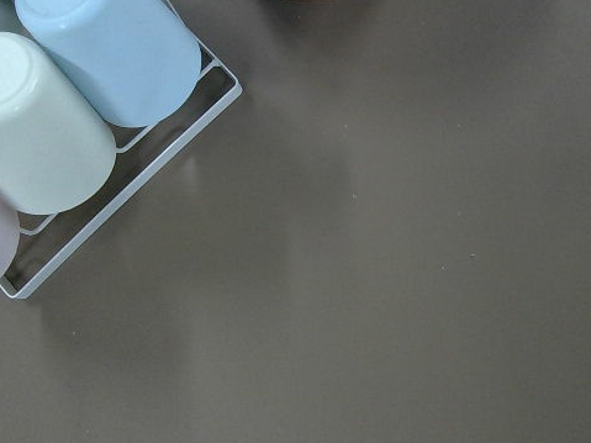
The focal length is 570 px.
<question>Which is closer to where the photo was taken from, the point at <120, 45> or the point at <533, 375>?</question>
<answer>Closer: the point at <120, 45></answer>
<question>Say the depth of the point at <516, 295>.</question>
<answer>Looks like 37.6 cm.</answer>
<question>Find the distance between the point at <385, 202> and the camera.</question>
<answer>I'd estimate 39.9 cm.</answer>
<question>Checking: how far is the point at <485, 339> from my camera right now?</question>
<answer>The depth is 37.4 cm.</answer>
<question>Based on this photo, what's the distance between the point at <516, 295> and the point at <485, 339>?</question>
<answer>It comes to 3.6 cm.</answer>
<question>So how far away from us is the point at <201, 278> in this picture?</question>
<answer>40.8 cm or so.</answer>
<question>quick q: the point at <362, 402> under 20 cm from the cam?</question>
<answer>Nope.</answer>
